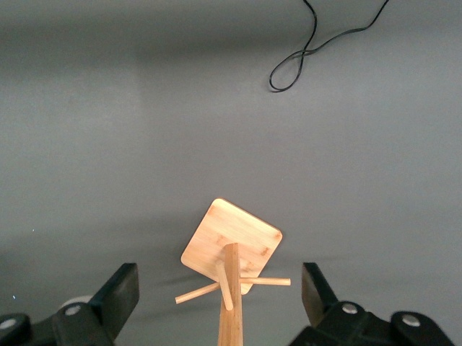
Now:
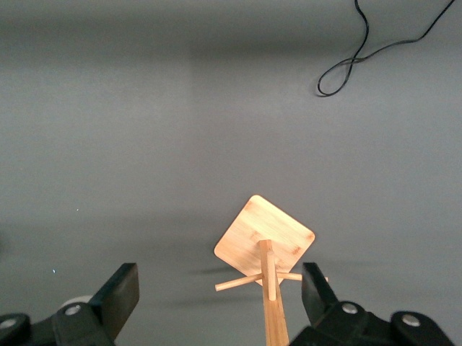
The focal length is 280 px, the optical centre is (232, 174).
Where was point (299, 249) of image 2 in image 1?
[267, 249]
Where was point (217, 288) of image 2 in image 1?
[177, 301]
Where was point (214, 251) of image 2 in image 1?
[181, 260]
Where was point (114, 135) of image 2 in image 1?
[64, 148]
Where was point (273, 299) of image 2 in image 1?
[230, 309]
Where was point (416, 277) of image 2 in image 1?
[387, 267]
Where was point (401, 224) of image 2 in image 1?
[368, 215]
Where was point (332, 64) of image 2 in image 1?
[283, 58]
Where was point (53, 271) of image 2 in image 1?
[13, 297]
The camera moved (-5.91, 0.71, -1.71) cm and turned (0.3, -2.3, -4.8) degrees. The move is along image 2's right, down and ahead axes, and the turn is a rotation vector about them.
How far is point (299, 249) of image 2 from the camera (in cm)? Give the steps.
Match in image 1: (267, 249)
Lens distortion: small
Corrected for the turn = (267, 249) rotated by (-0.3, 2.3, 4.8) degrees = (272, 254)
Disparity in x = 272 - 299 = -27 px
Pixels from centre = 272 - 232 = 40 px
Depth = (focal length · move right - pixels from centre · move ahead) / disparity = (280 · (-5.91) - 40 · (-1.71)) / (-27) = (-1654.8 - (-68.4)) / (-27) = -1586.4 / (-27) = 58.8 cm
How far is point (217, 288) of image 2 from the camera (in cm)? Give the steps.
Match in image 1: (177, 301)
Lens distortion: small
Corrected for the turn = (177, 301) rotated by (-0.3, 2.3, 4.8) degrees = (178, 297)
Disparity in x = 178 - 217 = -39 px
Pixels from centre = 178 - 232 = -54 px
Depth = (focal length · move right - pixels from centre · move ahead) / disparity = (280 · (-5.91) - (-54) · (-1.71)) / (-39) = (-1654.8 - 92.34) / (-39) = -1747.14 / (-39) = 44.8 cm
